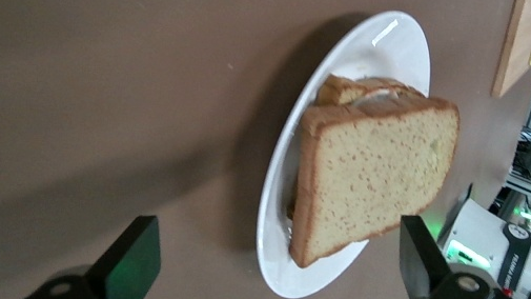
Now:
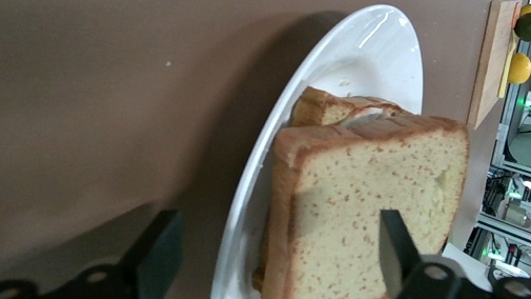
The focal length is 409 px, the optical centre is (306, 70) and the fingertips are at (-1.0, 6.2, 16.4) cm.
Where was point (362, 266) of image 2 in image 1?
[366, 206]
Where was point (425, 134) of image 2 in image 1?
[418, 112]
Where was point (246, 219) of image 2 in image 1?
[282, 169]
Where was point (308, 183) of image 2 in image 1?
[325, 147]
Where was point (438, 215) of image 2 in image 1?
[432, 173]
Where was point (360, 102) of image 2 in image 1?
[372, 84]
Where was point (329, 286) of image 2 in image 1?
[341, 218]
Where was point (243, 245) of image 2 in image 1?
[280, 187]
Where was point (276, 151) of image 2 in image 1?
[302, 123]
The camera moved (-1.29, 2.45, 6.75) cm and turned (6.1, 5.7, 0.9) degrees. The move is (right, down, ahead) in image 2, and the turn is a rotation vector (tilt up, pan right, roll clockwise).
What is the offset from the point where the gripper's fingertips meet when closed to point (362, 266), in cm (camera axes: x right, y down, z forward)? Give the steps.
In image 1: (366, 206)
Lens distortion: small
With the camera's turn undone = (366, 206) rotated by (-6.1, -5.7, -0.9) degrees = (329, 254)
Shift in x = 329 - 362 = -33 px
Pixels from centre = 329 - 306 = 23 px
Depth = (focal length · move right - pixels from centre · move ahead) / shift = (409 · (-1.29) - 23 · 6.75) / (-33) = (-527.61 - 155.25) / (-33) = -682.86 / (-33) = 20.7 cm
Right of the camera = (x - centre x) · depth / focal length = (362 - 306) · 20.7 / 409 = 2.8 cm
Down from the camera = (y - centre y) · depth / focal length = (266 - 70) · 20.7 / 409 = 9.9 cm
From the fingertips = (right, down, depth) - fingertips = (2.8, 9.9, 20.7) - (-1.0, 6.2, 16.4) = (3.8, 3.7, 4.3) cm
If I closed now, would that point be between the fingertips? no
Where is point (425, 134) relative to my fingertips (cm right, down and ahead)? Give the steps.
In image 1: (418, 112)
Lens distortion: small
With the camera's turn undone = (418, 112) rotated by (-6.1, -5.7, -0.9) degrees = (378, 154)
Shift in x = 378 - 425 = -47 px
Pixels from centre = 378 - 306 = 72 px
Depth = (focal length · move right - pixels from centre · move ahead) / shift = (409 · (-1.29) - 72 · 6.75) / (-47) = (-527.61 - 486) / (-47) = -1013.61 / (-47) = 21.6 cm
Right of the camera = (x - centre x) · depth / focal length = (425 - 306) · 21.6 / 409 = 6.3 cm
Down from the camera = (y - centre y) · depth / focal length = (134 - 70) · 21.6 / 409 = 3.4 cm
From the fingertips = (right, down, depth) - fingertips = (6.3, 3.4, 21.6) - (-1.0, 6.2, 16.4) = (7.3, -2.8, 5.2) cm
If I closed now, would that point be between the fingertips? no
